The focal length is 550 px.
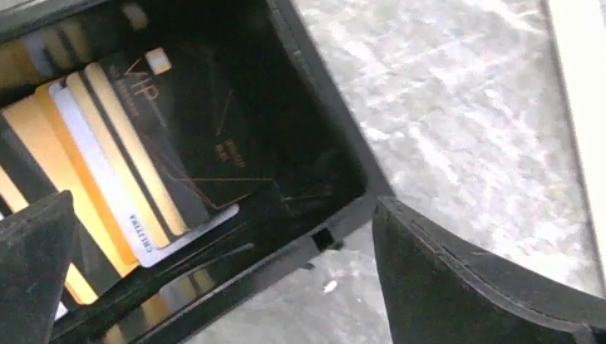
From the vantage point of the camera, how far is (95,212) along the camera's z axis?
0.225m

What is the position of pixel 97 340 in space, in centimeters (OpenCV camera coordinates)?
(-7.5, 6.1, 19.3)

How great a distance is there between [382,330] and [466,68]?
0.159 m

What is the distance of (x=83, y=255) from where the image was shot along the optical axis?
0.221m

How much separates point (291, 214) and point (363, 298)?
79mm

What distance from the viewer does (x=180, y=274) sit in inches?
9.24

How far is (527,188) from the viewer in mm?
340

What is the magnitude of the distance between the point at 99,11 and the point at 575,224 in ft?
0.995

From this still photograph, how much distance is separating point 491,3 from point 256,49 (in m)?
0.190

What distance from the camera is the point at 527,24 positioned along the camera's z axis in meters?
0.355

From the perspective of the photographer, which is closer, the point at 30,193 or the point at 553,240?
the point at 30,193

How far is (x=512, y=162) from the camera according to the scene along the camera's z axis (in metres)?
0.338

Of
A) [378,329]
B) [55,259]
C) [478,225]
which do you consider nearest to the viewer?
[55,259]

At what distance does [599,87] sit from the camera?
0.340 metres

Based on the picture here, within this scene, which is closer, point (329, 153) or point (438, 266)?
point (438, 266)

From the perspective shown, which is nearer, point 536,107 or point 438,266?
point 438,266

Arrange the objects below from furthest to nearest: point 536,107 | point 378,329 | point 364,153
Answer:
1. point 536,107
2. point 378,329
3. point 364,153

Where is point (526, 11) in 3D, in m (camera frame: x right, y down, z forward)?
(0.140, -0.102, 0.355)

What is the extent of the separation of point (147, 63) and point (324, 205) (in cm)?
10.4

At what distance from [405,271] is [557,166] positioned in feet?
0.867

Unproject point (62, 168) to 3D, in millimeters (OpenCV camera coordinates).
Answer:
(-102, -1, 221)

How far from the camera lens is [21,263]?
0.362ft

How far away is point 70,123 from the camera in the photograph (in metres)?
0.225
